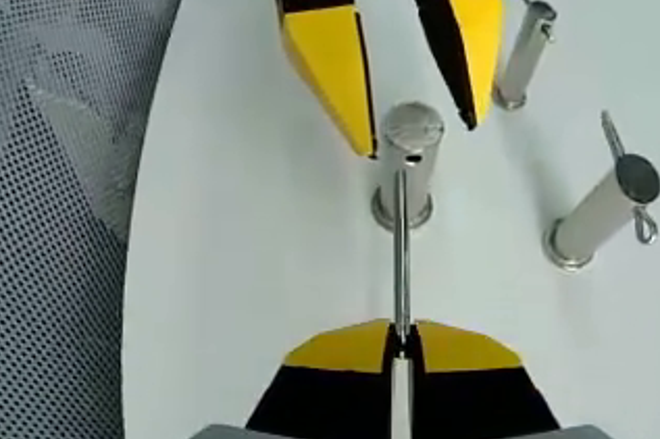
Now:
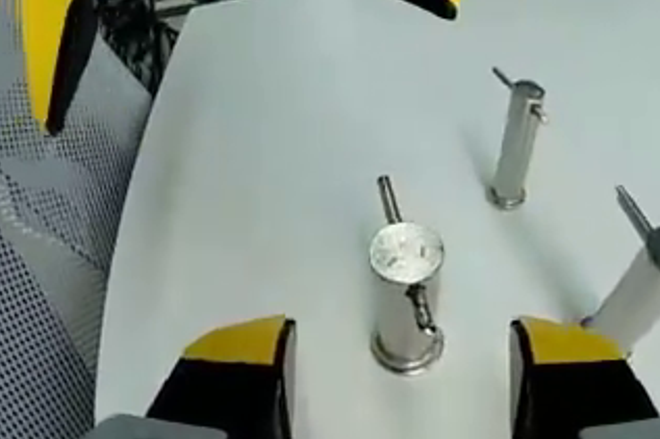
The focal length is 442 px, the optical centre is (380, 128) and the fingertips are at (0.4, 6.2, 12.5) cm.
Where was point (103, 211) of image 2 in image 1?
[132, 78]
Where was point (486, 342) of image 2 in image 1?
[470, 217]
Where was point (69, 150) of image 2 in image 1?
[103, 20]
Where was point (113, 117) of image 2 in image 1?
out of view
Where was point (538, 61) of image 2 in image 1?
out of view
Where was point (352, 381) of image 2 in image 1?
[351, 234]
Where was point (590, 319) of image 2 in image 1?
[562, 220]
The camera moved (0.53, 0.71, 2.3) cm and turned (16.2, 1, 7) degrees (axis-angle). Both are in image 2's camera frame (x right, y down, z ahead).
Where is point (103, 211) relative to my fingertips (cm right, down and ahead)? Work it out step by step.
In image 1: (132, 78)
Lens distortion: too large to triangulate
Depth ≈ 21.8 cm
Right of the camera ≈ -16.2 cm
Down from the camera ≈ 4.8 cm
From the fingertips = (right, down, depth) - fingertips = (-16.2, 4.8, 21.8) - (0.4, 6.2, 12.5) = (-16.6, -1.4, 9.3) cm
Is that point where the fingertips would close? no
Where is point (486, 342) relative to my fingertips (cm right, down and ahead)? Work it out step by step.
In image 1: (470, 217)
Lens distortion: too large to triangulate
Depth ≈ 14.9 cm
Right of the camera ≈ 4.0 cm
Down from the camera ≈ 8.0 cm
From the fingertips = (right, down, depth) - fingertips = (4.0, 8.0, 14.9) - (0.4, 6.2, 12.5) = (3.6, 1.8, 2.4) cm
Is that point where the fingertips would close? no
